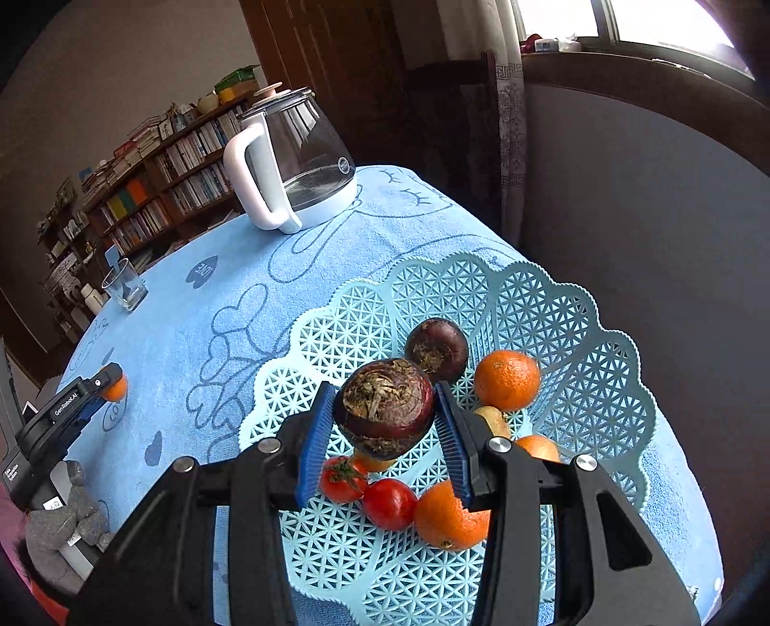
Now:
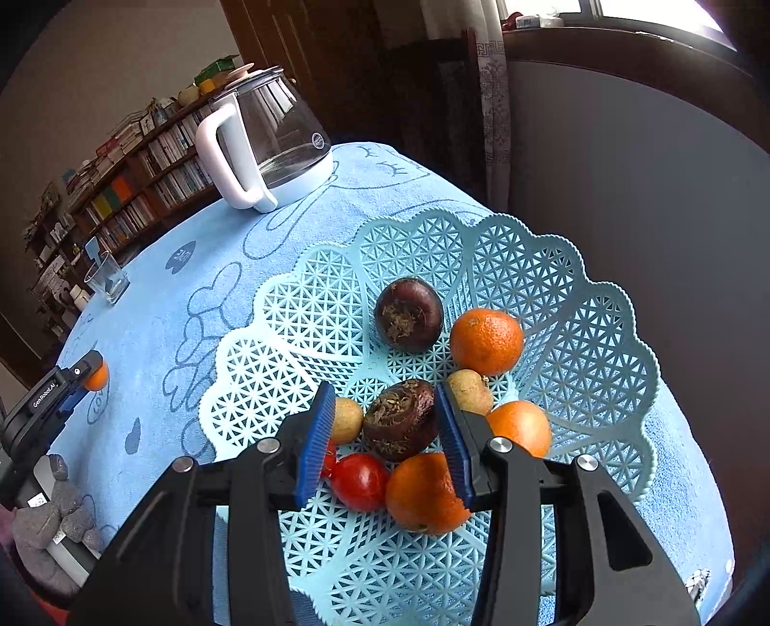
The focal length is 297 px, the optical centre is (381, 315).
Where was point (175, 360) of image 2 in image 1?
[199, 378]
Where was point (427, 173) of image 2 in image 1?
[450, 204]
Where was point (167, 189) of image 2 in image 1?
[183, 195]
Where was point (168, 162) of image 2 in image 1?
[185, 168]
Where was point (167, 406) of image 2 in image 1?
[191, 422]
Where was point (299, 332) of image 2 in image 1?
[332, 364]
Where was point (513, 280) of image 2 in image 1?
[533, 323]
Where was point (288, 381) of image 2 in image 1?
hidden
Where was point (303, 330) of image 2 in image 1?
[336, 361]
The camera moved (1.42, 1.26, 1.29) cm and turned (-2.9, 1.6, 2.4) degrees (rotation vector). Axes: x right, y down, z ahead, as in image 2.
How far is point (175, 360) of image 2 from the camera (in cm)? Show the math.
Same point in image 1: (199, 378)
Lens distortion: too large to triangulate
Depth by eye ≈ 22.7 cm
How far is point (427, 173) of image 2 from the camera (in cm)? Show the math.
Same point in image 1: (450, 204)
Lens distortion: too large to triangulate
Depth by eye ≈ 33.1 cm
